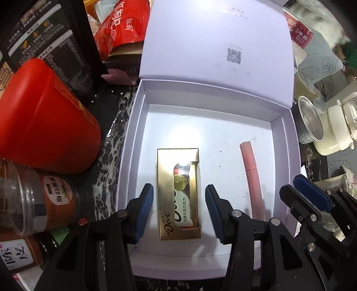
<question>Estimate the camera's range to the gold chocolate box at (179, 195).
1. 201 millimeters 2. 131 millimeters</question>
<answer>2</answer>
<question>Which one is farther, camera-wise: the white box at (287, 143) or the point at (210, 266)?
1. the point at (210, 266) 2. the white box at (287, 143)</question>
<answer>2</answer>
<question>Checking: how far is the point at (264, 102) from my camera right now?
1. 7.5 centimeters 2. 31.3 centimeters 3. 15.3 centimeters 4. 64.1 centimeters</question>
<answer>3</answer>
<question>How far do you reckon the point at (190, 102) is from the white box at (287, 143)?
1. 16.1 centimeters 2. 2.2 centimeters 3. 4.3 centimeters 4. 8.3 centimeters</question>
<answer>1</answer>
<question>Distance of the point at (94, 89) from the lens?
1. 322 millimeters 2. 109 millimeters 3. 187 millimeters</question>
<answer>3</answer>
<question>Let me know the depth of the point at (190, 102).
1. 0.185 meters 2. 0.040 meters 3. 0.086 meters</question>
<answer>1</answer>
